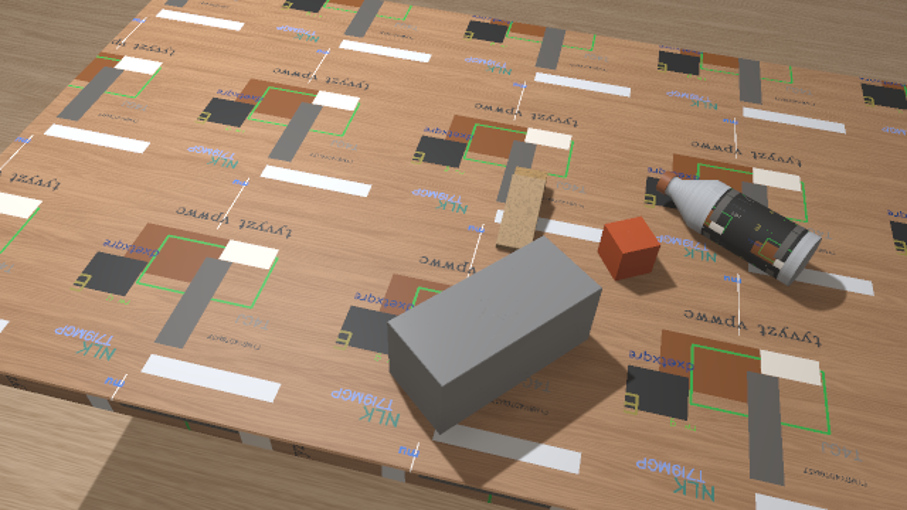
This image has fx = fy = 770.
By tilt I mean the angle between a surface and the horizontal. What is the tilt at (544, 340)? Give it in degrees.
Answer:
90
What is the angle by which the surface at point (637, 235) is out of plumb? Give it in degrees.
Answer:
90
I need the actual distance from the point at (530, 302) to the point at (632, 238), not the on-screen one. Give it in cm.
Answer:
19.6
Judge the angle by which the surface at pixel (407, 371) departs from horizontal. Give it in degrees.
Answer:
90
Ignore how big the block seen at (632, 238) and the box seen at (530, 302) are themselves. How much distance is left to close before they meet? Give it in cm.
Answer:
8.7
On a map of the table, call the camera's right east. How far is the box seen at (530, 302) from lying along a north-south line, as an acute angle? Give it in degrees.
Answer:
51
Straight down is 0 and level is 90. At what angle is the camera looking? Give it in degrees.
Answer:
42
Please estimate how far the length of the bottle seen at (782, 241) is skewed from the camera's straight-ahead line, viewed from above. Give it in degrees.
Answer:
49
